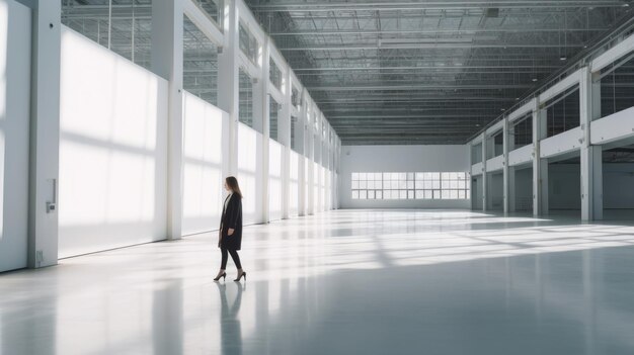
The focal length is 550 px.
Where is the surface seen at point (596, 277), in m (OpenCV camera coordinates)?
(4.96, 1.78, 9.82)

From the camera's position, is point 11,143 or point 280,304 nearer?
point 280,304

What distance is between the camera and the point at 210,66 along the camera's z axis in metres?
39.0

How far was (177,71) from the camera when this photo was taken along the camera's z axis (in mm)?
18031

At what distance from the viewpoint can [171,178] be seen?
17984mm

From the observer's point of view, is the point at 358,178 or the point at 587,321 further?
the point at 358,178

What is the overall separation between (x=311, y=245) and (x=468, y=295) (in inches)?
365

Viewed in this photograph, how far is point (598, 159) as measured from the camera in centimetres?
3184

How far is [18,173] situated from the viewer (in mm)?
10633

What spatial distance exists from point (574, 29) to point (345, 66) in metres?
15.6

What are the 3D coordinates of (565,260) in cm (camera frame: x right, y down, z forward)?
(563, 188, 1249)

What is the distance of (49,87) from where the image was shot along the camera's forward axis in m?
11.2

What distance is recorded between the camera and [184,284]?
355 inches

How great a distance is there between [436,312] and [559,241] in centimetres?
1283

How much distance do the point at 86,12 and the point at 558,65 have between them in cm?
2803

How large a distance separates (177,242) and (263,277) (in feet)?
27.2

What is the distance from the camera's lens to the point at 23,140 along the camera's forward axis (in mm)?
10734

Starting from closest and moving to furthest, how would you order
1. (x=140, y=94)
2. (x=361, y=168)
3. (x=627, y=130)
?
(x=140, y=94) → (x=627, y=130) → (x=361, y=168)

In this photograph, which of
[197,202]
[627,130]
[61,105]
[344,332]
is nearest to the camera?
[344,332]

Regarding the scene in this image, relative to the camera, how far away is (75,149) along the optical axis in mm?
12852

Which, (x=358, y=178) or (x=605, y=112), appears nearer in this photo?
(x=605, y=112)

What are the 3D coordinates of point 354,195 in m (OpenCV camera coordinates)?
(5.16, 2.48, 74.94)

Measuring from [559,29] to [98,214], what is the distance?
23.7 m
